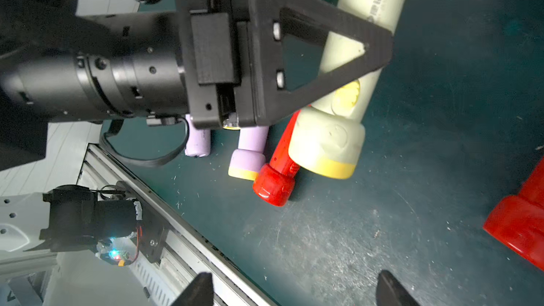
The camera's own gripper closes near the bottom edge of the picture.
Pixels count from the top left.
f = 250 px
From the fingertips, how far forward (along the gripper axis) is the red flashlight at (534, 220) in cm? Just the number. 6.8
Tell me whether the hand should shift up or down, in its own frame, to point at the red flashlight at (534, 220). down
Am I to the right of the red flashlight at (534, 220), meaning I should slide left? No
